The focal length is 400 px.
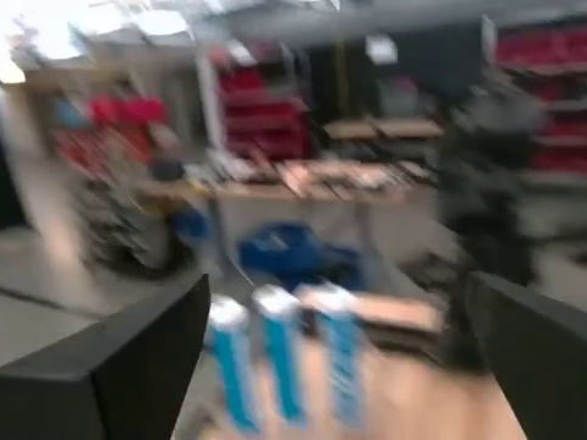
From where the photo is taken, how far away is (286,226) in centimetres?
336.8

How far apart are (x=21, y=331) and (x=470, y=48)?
4606 millimetres

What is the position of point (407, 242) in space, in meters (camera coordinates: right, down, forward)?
(0.985, 0.195, 3.379)

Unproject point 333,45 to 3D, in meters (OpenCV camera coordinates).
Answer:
(0.462, -2.015, 4.574)

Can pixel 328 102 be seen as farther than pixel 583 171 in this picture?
Yes

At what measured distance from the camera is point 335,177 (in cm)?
232.0

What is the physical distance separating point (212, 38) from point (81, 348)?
570.8 cm

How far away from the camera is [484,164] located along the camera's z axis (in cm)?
37.6

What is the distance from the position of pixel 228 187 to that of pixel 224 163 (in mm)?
514

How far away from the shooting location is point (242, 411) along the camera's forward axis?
1.892 feet

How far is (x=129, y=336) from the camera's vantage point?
2.73 inches

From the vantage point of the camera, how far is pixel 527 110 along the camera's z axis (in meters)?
0.37

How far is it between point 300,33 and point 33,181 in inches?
142.79

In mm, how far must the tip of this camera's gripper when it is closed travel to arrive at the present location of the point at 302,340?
756

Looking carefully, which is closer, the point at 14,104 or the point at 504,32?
the point at 504,32

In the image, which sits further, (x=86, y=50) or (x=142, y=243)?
(x=86, y=50)

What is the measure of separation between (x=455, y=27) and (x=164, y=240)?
11.626 ft

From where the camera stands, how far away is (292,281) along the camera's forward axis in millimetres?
2513

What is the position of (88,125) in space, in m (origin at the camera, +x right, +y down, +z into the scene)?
(-1.479, -0.685, 2.896)

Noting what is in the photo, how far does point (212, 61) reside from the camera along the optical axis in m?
5.14

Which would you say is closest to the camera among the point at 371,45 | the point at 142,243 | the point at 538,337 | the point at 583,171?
the point at 538,337

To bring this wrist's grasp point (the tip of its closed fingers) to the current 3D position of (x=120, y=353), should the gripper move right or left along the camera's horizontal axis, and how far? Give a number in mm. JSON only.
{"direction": "left", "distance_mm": 42}

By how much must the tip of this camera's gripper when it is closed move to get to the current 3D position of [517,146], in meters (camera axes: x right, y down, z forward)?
(0.199, -0.090, 0.257)

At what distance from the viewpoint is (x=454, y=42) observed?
4.06m

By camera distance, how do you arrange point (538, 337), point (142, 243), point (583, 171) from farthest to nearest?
point (583, 171) > point (142, 243) > point (538, 337)

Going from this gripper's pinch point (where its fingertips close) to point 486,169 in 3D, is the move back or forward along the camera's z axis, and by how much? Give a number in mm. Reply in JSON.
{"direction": "forward", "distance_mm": 264}

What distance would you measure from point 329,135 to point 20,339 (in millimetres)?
3511
